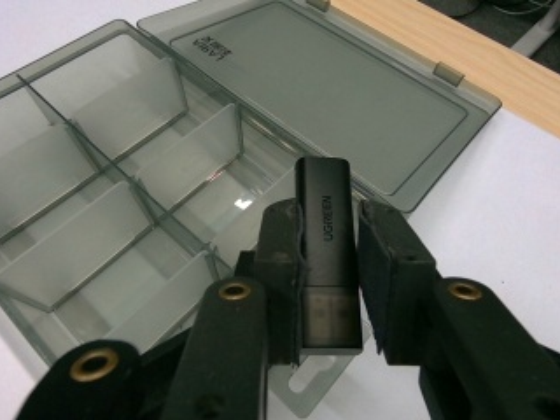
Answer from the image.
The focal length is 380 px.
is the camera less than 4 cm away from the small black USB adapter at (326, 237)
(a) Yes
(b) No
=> b
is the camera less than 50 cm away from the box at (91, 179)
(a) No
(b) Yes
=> b
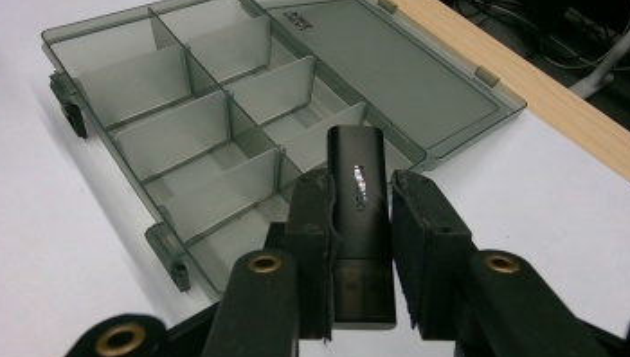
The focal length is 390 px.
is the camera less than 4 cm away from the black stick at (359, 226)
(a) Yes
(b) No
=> b
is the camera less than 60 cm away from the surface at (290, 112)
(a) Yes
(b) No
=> a
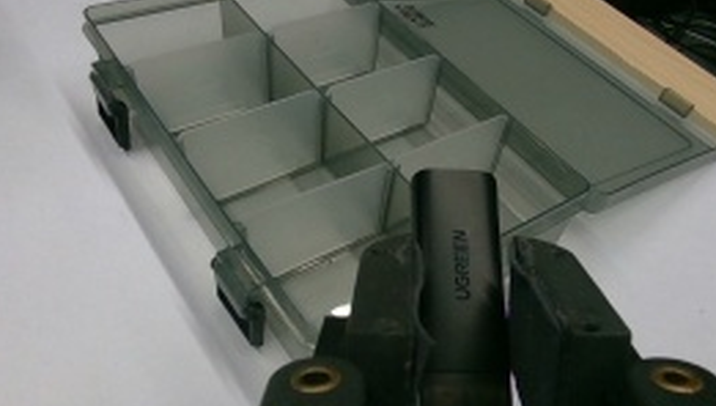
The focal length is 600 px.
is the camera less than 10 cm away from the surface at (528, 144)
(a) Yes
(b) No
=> b
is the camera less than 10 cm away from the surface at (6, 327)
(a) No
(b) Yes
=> a
